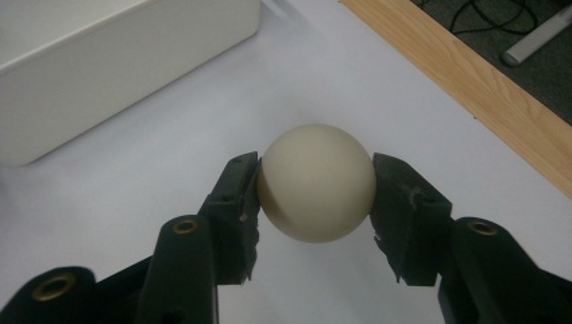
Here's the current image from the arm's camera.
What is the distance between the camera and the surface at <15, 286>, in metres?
0.216 metres from the camera.
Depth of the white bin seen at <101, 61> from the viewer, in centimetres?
Maybe 21.3 centimetres.
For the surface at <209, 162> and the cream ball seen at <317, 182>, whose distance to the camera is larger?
The surface at <209, 162>, I'd say.
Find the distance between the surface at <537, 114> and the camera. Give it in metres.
Depth: 0.321 metres.
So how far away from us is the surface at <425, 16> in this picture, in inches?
The camera is 14.4 inches from the surface at <425, 16>.
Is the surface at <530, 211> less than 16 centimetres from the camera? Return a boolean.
false
